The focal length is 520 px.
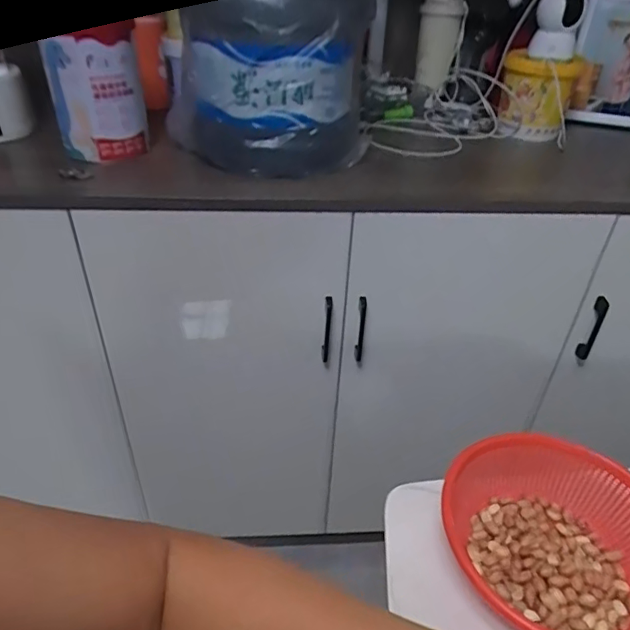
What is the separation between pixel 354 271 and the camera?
76.6cm

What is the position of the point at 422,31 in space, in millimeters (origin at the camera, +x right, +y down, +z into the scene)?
(218, -575, 1055)

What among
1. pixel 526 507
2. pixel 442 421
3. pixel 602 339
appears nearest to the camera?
pixel 526 507

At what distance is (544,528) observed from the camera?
44.7 cm

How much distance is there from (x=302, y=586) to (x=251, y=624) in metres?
0.04

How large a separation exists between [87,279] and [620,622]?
75.4 cm

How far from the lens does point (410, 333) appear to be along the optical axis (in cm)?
83.2

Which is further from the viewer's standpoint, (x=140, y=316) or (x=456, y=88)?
(x=456, y=88)

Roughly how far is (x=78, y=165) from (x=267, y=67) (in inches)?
11.17

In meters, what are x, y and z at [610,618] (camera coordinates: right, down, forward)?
(0.219, 0.225, 0.385)

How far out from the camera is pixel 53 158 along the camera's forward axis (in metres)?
0.71

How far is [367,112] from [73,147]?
1.864ft

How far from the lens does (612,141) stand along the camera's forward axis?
37.53 inches

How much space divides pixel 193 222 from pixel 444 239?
354 mm

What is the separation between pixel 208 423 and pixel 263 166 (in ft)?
1.80

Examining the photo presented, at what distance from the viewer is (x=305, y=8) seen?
0.59 meters

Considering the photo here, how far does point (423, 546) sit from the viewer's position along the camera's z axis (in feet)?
1.46

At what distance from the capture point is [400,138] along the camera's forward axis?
88.0cm

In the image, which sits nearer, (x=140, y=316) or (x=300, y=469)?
(x=140, y=316)

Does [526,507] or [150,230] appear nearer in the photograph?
[526,507]

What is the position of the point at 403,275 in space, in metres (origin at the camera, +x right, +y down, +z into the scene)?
(0.132, -0.059, 0.772)

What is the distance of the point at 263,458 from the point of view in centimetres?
108.3

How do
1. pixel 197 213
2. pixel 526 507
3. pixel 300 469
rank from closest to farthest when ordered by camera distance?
pixel 526 507 < pixel 197 213 < pixel 300 469
